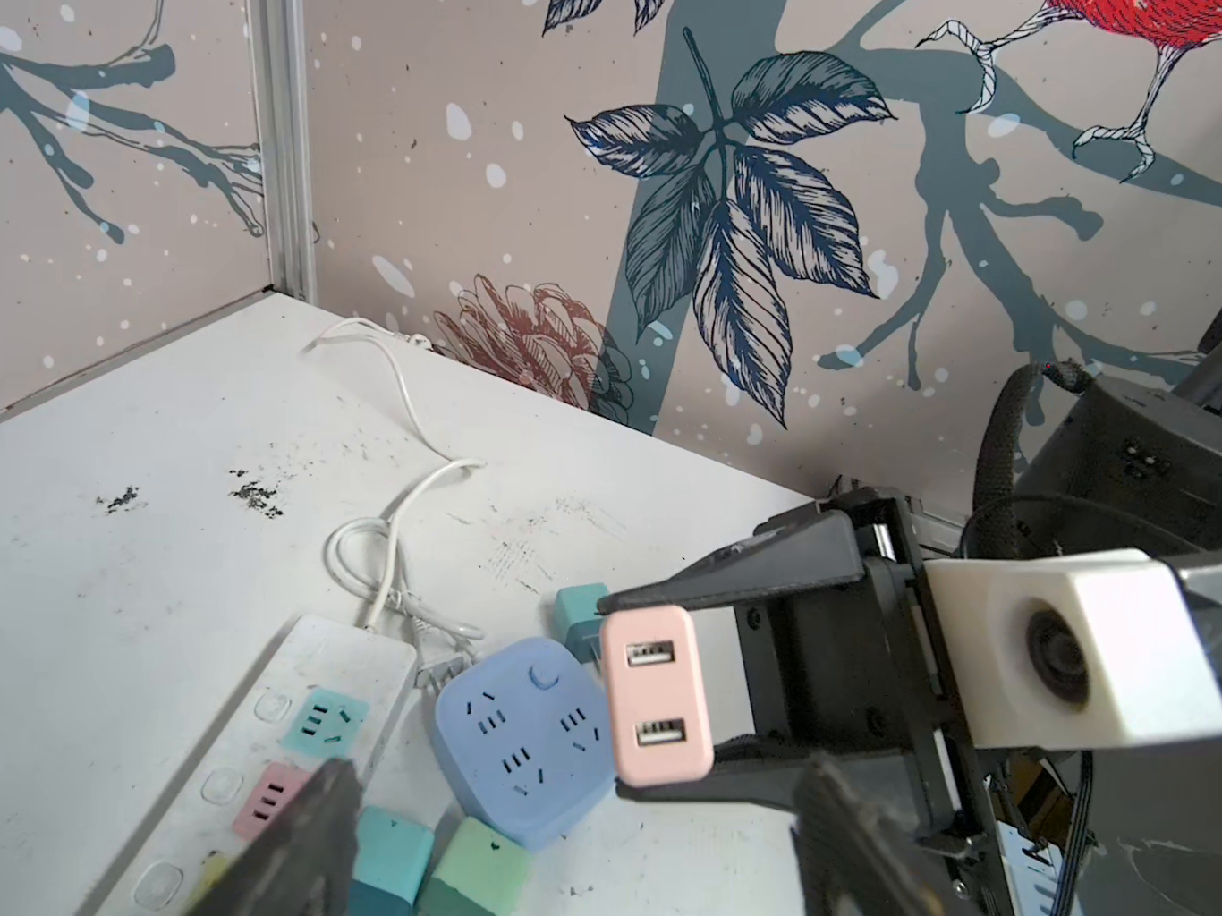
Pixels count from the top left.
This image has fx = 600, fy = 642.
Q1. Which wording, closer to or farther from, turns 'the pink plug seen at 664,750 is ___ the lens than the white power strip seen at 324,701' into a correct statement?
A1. Closer to.

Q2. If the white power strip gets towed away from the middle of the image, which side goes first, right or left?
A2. Left.

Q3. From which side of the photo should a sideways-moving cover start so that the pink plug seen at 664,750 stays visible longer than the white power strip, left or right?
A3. Left.

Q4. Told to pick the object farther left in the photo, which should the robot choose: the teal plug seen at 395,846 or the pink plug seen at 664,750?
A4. The teal plug.

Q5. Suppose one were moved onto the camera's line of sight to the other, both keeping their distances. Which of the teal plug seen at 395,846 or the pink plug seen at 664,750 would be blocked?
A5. The teal plug.

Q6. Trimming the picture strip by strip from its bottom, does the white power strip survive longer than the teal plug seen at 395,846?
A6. Yes.

